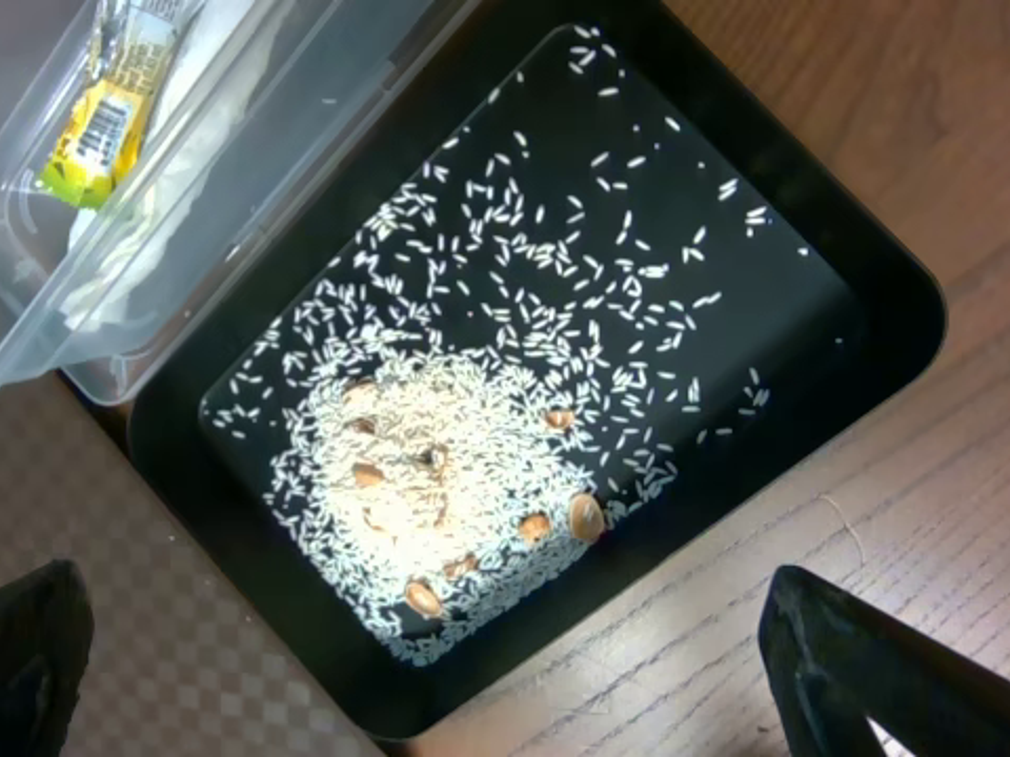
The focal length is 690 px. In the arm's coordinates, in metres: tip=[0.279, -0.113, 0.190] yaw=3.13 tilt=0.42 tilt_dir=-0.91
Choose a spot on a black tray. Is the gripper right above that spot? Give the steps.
Black tray: at (859, 345)
Spot straight below the gripper: (546, 412)
Offset right in the image: about 0.114 m
Offset up in the image: about 0.030 m
Image right, in the arm's axes = (cos(yaw), sin(yaw)) = (cos(3.13), sin(3.13)) = (-1.000, 0.012)
Image up, in the arm's axes = (-sin(yaw), cos(yaw)) = (-0.012, -1.000)
Move = offset right * image right + offset up * image up = 0.114 * (-1.000, 0.012) + 0.030 * (-0.012, -1.000) = (-0.114, -0.029) m
Goal = tip + move = (0.279, -0.113) + (-0.114, -0.029) = (0.165, -0.142) m
Distance to move = sqrt((-0.114)^2 + (-0.029)^2) = 0.118 m
Lined up (within 0.02 m)? 0.118 >= 0.02, so no
